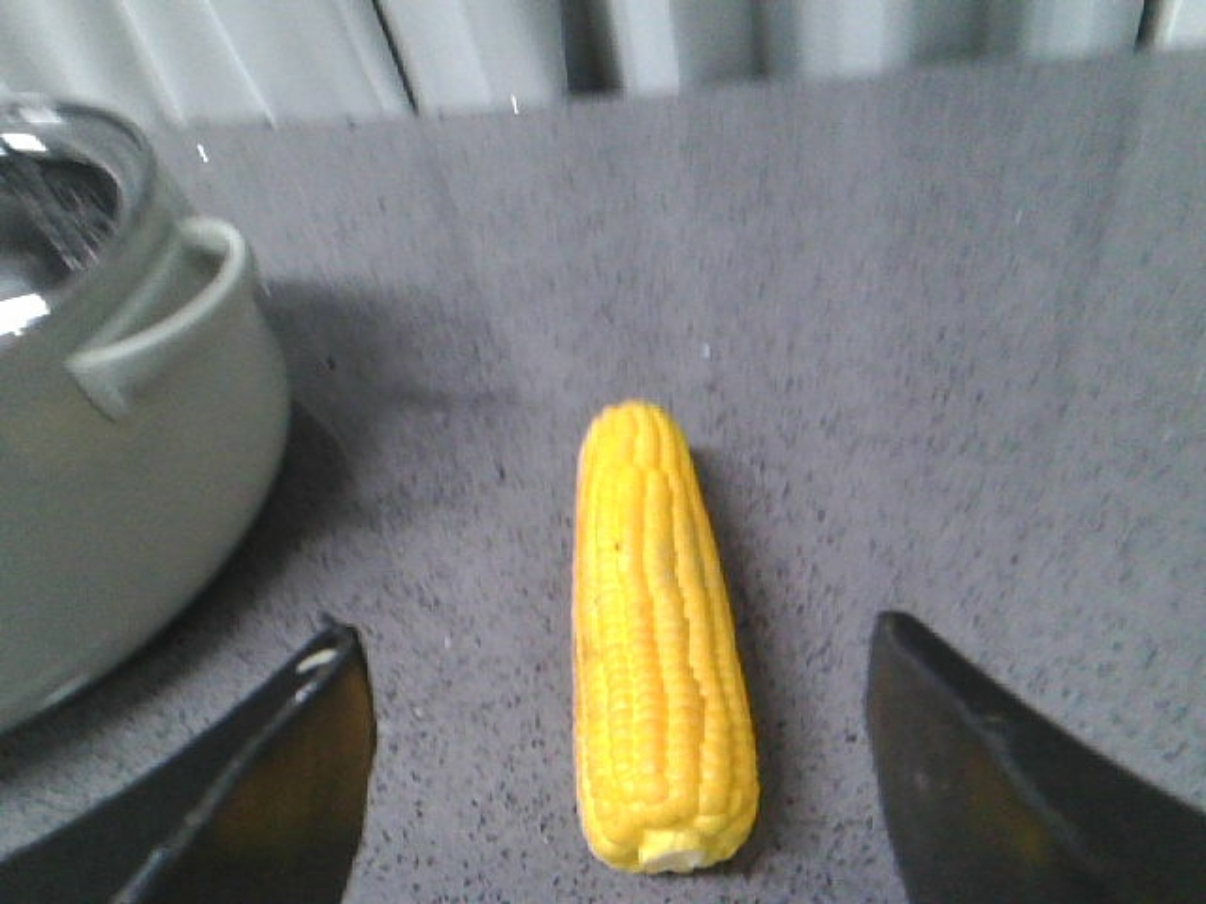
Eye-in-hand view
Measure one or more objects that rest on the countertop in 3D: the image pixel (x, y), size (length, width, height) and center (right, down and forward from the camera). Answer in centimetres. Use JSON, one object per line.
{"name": "yellow corn cob", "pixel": [666, 748], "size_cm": [15.3, 4.7, 4.9], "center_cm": [1.6, 5.2, 29.2]}

